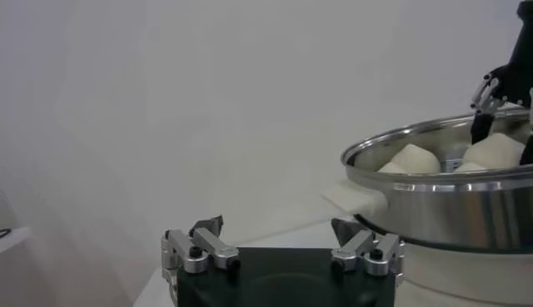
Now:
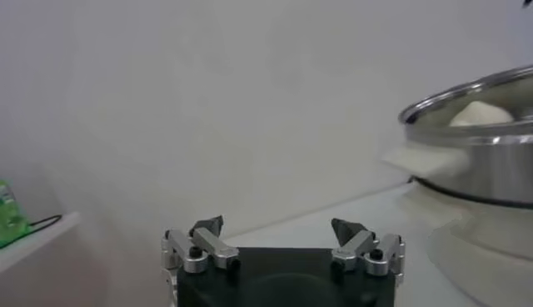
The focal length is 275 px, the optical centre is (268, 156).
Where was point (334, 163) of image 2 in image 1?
[292, 189]
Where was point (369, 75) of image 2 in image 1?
[326, 110]
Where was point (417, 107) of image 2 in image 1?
[359, 146]
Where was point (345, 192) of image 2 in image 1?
[302, 217]
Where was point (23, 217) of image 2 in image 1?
out of view
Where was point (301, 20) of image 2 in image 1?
[267, 56]
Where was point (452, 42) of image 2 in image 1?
[399, 87]
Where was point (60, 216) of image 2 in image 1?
[9, 230]
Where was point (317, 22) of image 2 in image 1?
[281, 60]
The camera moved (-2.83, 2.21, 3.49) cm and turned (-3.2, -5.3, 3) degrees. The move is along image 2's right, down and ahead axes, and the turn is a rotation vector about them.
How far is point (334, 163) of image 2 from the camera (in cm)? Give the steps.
Match in image 1: (292, 189)
Lens distortion: small
With the camera's turn undone = (292, 189) rotated by (3.2, 5.3, -3) degrees = (319, 172)
Parallax in x = 319 - 334 = -15 px
Pixels from centre = 319 - 268 = 51 px
Depth = (focal length * move right - pixels from centre * move ahead) / parallax = (275 * (-2.83) - 51 * 3.49) / (-15) = (-778.25 - 177.99) / (-15) = -956.24 / (-15) = 63.7 cm
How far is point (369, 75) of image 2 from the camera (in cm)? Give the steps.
Match in image 1: (326, 110)
Lens distortion: small
With the camera's turn undone = (326, 110) rotated by (3.2, 5.3, -3) degrees = (351, 89)
Parallax in x = 351 - 369 = -18 px
Pixels from centre = 351 - 268 = 83 px
Depth = (focal length * move right - pixels from centre * move ahead) / parallax = (275 * (-2.83) - 83 * 3.49) / (-18) = (-778.25 - 289.67) / (-18) = -1067.92 / (-18) = 59.3 cm
